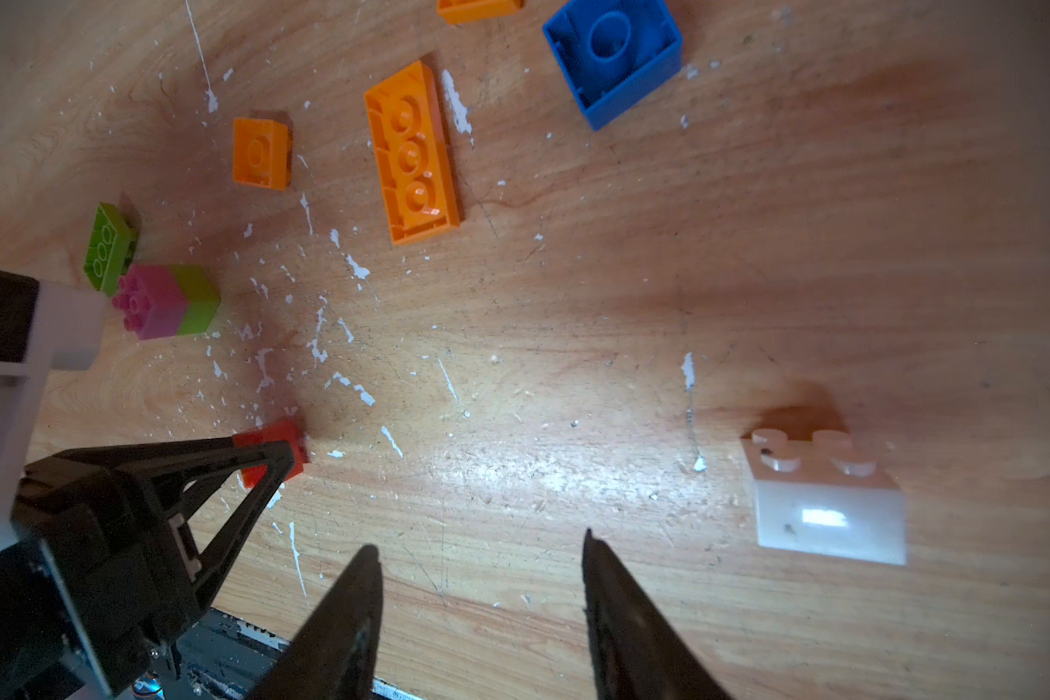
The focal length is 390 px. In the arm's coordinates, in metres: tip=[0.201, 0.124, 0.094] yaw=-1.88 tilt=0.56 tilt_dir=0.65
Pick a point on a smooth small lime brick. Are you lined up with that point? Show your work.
Smooth small lime brick: pixel (199, 291)
Where the gripper would land: (574, 438)
Offset right in the picture ≈ -0.248 m
Offset up in the picture ≈ 0.053 m
Picture right, in the arm's axes = (cos(yaw), sin(yaw)) = (cos(-1.88), sin(-1.88)) = (-0.304, -0.953)
Picture up, in the arm's axes = (-sin(yaw), cos(yaw)) = (0.953, -0.304)
Move = offset right × picture right + offset up × picture up = -0.248 × (-0.304, -0.953) + 0.053 × (0.953, -0.304) = (0.126, 0.220) m
Goal = tip + move = (0.201, 0.124) + (0.126, 0.220) = (0.327, 0.344) m
Distance to move = √(0.126² + 0.220²) = 0.254 m
Lined up (within 0.02 m)? 0.254 ≥ 0.02, so no
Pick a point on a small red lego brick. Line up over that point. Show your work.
Small red lego brick: pixel (278, 432)
Where the gripper would land: (574, 438)
Offset right in the picture ≈ -0.179 m
Offset up in the picture ≈ -0.026 m
Picture right, in the arm's axes = (cos(yaw), sin(yaw)) = (cos(-1.88), sin(-1.88)) = (-0.304, -0.953)
Picture up, in the arm's axes = (-sin(yaw), cos(yaw)) = (0.953, -0.304)
Move = offset right × picture right + offset up × picture up = -0.179 × (-0.304, -0.953) + (-0.026) × (0.953, -0.304) = (0.030, 0.178) m
Goal = tip + move = (0.201, 0.124) + (0.030, 0.178) = (0.231, 0.302) m
Distance to move = √(0.030² + 0.178²) = 0.181 m
Lined up before the move (within 0.02 m)? 0.181 ≥ 0.02, so no
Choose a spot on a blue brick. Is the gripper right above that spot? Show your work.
Blue brick: pixel (613, 37)
Where the gripper would land: (574, 438)
Offset right in the picture ≈ 0.012 m
Offset up in the picture ≈ 0.136 m
Picture right, in the arm's axes = (cos(yaw), sin(yaw)) = (cos(-1.88), sin(-1.88)) = (-0.304, -0.953)
Picture up, in the arm's axes = (-sin(yaw), cos(yaw)) = (0.953, -0.304)
Move = offset right × picture right + offset up × picture up = 0.012 × (-0.304, -0.953) + 0.136 × (0.953, -0.304) = (0.126, -0.053) m
Goal = tip + move = (0.201, 0.124) + (0.126, -0.053) = (0.327, 0.071) m
Distance to move = √(0.126² + (-0.053)²) = 0.137 m
Lined up (within 0.02 m)? 0.137 ≥ 0.02, so no
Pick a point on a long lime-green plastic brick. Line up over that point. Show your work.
Long lime-green plastic brick: pixel (109, 254)
Where the gripper would land: (574, 438)
Offset right in the picture ≈ -0.361 m
Offset up in the picture ≈ 0.077 m
Picture right, in the arm's axes = (cos(yaw), sin(yaw)) = (cos(-1.88), sin(-1.88)) = (-0.304, -0.953)
Picture up, in the arm's axes = (-sin(yaw), cos(yaw)) = (0.953, -0.304)
Move = offset right × picture right + offset up × picture up = -0.361 × (-0.304, -0.953) + 0.077 × (0.953, -0.304) = (0.183, 0.321) m
Goal = tip + move = (0.201, 0.124) + (0.183, 0.321) = (0.384, 0.445) m
Distance to move = √(0.183² + 0.321²) = 0.369 m
Lined up before the move (within 0.02 m)? 0.369 ≥ 0.02, so no
